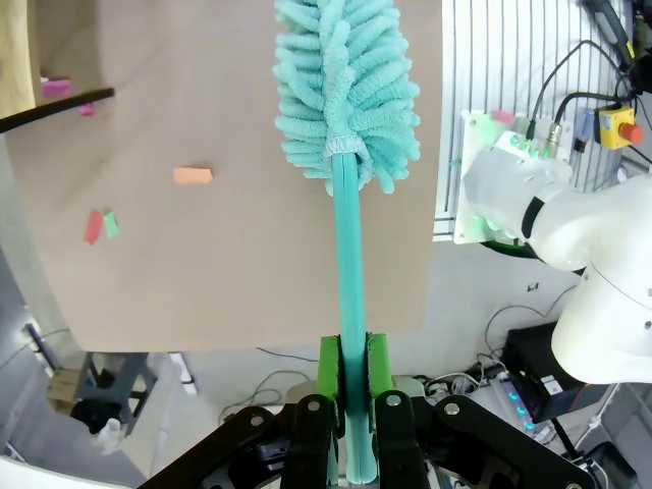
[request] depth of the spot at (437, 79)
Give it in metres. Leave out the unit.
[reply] 0.398
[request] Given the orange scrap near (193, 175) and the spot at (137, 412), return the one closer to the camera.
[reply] orange scrap near (193, 175)
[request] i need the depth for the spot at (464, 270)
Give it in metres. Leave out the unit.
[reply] 1.615
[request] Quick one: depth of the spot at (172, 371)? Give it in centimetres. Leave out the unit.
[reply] 173.2
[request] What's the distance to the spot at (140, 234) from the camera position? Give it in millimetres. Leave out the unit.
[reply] 452
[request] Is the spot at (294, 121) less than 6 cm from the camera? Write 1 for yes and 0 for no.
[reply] 0
